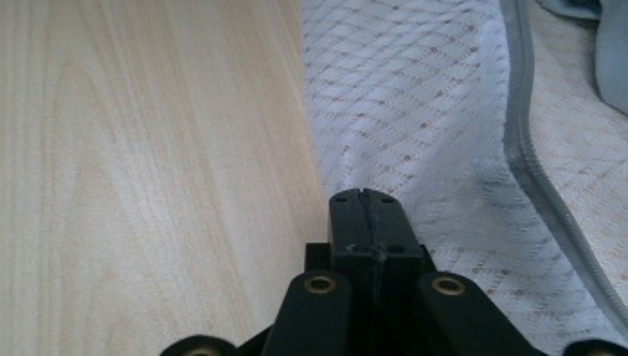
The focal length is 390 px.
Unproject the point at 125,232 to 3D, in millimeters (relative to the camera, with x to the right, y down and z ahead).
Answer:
(-57, 17, 118)

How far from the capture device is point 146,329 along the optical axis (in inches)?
4.19

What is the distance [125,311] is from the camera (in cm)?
10.9

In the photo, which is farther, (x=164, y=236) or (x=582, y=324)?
(x=164, y=236)

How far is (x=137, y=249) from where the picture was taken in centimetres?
11.6

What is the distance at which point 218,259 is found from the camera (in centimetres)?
11.3

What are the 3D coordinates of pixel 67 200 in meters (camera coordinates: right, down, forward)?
(-0.077, 0.007, 0.122)

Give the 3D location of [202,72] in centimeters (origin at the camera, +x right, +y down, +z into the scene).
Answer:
(-3.9, -3.7, 14.0)

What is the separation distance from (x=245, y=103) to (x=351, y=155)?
49mm

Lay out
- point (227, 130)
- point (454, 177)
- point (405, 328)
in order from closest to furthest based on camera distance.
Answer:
point (405, 328)
point (454, 177)
point (227, 130)

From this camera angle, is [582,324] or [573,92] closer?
[582,324]

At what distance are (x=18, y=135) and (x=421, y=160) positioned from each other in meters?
0.131

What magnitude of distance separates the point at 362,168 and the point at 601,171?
77 mm

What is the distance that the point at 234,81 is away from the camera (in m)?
0.138

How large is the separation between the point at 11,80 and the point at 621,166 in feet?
0.676

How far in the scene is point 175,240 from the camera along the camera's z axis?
0.116 m

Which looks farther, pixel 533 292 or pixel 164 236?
pixel 164 236

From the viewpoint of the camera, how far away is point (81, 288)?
112 millimetres

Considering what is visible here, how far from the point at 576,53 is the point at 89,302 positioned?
0.585ft

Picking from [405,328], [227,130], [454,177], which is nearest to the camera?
[405,328]

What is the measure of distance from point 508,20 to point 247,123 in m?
0.094

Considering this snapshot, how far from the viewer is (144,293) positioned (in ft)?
0.362

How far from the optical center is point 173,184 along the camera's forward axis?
0.404 ft
